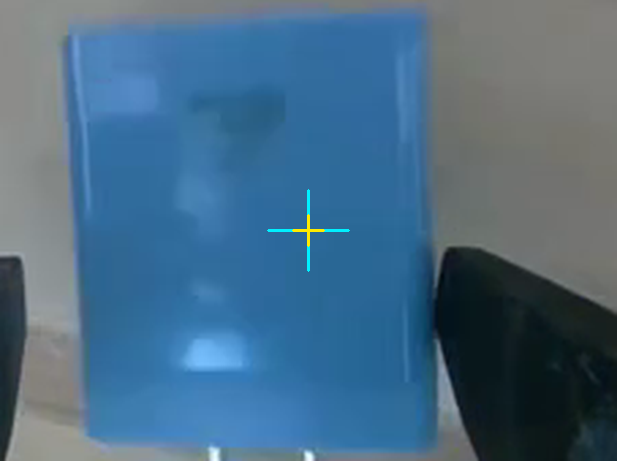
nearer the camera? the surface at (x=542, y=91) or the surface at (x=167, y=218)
surface at (x=167, y=218)

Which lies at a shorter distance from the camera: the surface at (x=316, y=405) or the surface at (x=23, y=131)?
surface at (x=316, y=405)

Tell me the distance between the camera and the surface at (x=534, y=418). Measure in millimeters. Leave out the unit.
91

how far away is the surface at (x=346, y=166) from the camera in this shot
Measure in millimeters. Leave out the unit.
99

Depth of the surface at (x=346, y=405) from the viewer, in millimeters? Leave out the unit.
106

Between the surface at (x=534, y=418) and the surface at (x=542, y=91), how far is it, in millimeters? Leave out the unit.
58

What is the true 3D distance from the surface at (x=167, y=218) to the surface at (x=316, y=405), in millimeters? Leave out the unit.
28

